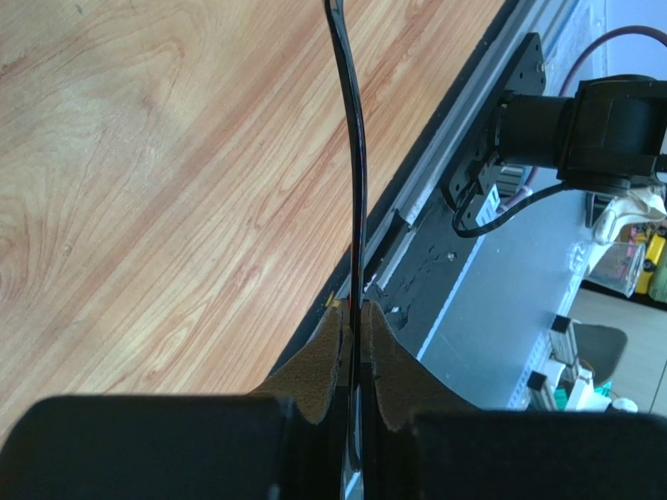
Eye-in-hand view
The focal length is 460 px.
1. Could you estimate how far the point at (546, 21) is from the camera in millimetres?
461
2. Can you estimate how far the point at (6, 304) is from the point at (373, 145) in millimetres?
223
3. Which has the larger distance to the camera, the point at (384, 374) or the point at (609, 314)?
point at (609, 314)
